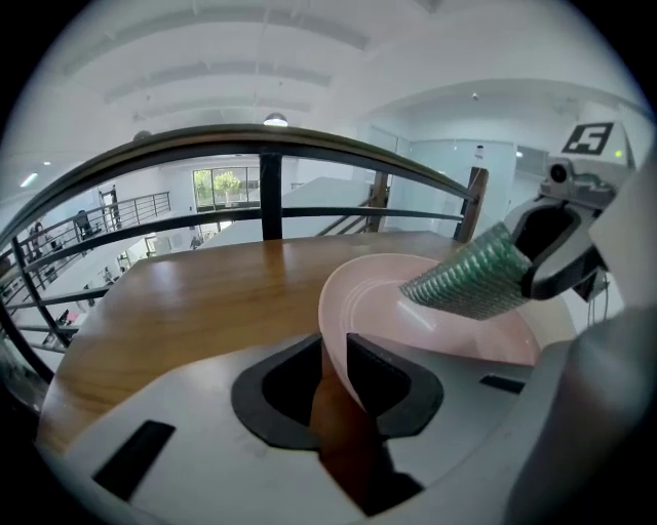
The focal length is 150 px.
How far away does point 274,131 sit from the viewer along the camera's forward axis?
321 mm

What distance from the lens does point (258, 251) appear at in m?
0.302

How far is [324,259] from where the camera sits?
29.9 centimetres

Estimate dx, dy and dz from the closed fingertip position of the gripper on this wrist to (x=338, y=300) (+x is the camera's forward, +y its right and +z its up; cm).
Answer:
(4.9, -0.3, 1.1)

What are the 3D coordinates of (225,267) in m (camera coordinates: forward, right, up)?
(0.238, -0.188, -0.011)

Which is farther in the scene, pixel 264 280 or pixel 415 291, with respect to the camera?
pixel 264 280

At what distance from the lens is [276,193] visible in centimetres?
41.2

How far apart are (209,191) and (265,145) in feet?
16.179

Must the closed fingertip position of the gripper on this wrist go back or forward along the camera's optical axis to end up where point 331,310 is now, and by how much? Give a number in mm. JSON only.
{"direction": "forward", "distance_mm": 39}

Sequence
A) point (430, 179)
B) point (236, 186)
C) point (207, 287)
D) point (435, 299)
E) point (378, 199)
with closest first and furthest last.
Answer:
point (435, 299), point (207, 287), point (430, 179), point (378, 199), point (236, 186)

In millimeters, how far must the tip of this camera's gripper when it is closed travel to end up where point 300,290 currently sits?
113

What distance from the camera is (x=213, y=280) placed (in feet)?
0.662

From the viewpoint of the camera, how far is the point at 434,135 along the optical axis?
2798 mm

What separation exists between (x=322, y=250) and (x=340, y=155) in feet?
1.081

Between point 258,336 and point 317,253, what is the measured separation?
212 mm

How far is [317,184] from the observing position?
1.949 m

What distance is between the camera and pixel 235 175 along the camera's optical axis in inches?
149.37

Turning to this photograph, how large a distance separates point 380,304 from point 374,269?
5.0 cm

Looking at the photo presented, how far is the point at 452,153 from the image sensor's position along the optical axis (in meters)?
2.647

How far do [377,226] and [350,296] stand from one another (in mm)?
2710

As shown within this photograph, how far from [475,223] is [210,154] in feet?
6.694

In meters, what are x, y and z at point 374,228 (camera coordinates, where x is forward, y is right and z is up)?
(2.693, 0.729, 0.589)

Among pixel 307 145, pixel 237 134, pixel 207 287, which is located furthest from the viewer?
pixel 307 145

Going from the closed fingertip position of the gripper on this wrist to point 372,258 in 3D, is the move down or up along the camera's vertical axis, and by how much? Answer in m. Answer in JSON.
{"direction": "up", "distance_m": 0.056}

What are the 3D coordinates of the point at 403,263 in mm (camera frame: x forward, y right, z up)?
(215, 103, -3)

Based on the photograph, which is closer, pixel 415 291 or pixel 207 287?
pixel 415 291

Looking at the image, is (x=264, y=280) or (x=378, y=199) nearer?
(x=264, y=280)
